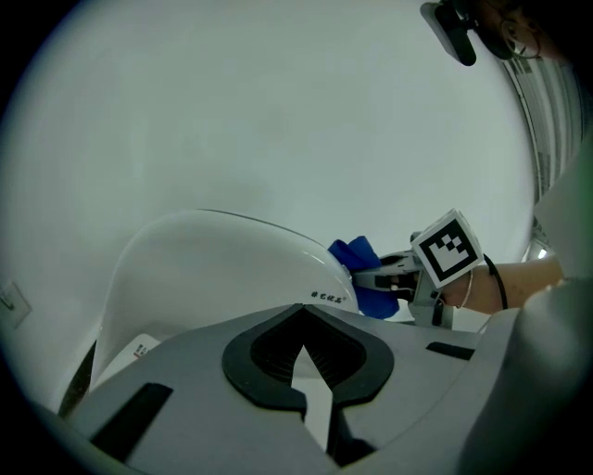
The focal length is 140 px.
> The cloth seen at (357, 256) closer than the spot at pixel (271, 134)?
yes
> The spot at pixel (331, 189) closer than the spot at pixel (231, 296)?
no
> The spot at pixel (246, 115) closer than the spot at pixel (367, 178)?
yes
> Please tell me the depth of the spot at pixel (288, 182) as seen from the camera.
Roughly 16.9 inches from the viewpoint.
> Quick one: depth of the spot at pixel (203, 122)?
Around 12.6 inches.
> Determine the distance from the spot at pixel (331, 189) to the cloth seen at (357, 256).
11.4 inches or so.
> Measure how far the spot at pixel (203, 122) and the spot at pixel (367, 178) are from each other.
~22.6 inches
